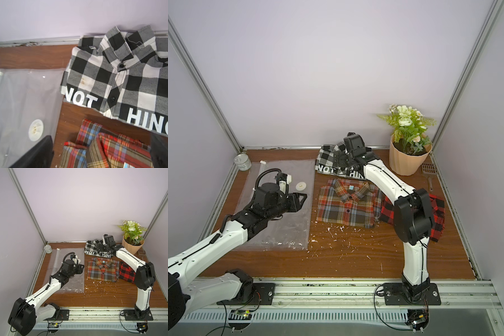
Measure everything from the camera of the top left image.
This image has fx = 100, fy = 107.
sensor-to-point at (25, 29) distance: 38.4 centimeters
distance from camera to the point at (74, 23): 30.0 centimeters
straight-line distance the black-and-white check shirt seen at (128, 85) to the point at (74, 23): 22.8 centimeters
Euclidean distance the point at (142, 46) to the point at (39, 56): 38.9 centimeters
